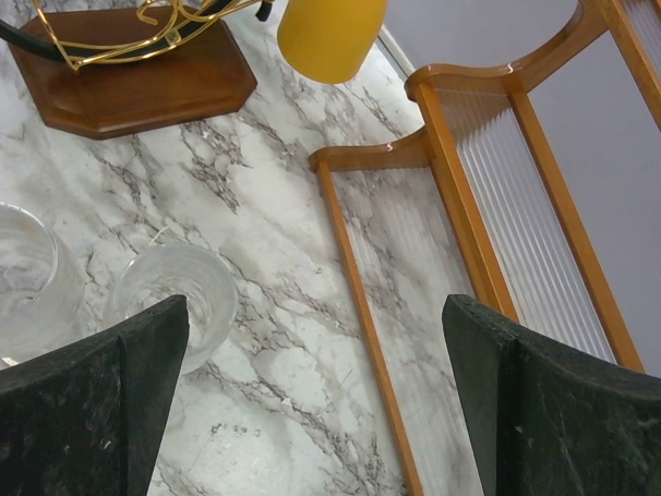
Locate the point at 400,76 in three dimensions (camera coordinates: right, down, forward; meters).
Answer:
(0.101, -0.245, 0.612)

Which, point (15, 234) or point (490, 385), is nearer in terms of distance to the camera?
point (490, 385)

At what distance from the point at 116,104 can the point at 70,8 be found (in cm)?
12.6

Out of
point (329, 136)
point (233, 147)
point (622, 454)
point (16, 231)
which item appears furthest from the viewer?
point (329, 136)

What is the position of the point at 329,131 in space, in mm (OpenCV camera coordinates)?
(0, -141, 520)

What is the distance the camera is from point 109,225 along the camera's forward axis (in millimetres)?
380

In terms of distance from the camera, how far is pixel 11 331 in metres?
0.19

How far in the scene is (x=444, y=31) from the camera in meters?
0.58

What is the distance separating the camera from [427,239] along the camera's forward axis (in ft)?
1.72

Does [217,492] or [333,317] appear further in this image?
[333,317]

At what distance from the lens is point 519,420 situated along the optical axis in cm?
9.1

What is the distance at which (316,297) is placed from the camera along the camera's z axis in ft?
1.44

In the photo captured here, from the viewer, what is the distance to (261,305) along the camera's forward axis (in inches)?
16.23

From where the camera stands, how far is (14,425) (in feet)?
0.22

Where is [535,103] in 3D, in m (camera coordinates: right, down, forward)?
(0.251, -0.178, 0.520)

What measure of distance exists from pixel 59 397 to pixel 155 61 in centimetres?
43.6

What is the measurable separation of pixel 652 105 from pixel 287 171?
1.076 ft

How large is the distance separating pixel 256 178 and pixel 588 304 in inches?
13.56

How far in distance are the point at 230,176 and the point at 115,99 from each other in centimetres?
12.6

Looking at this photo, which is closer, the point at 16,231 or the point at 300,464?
the point at 16,231

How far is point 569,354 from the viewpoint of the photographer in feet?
0.30

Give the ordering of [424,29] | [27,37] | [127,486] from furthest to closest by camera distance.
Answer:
[424,29] → [27,37] → [127,486]

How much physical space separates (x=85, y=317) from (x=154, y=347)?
0.27m
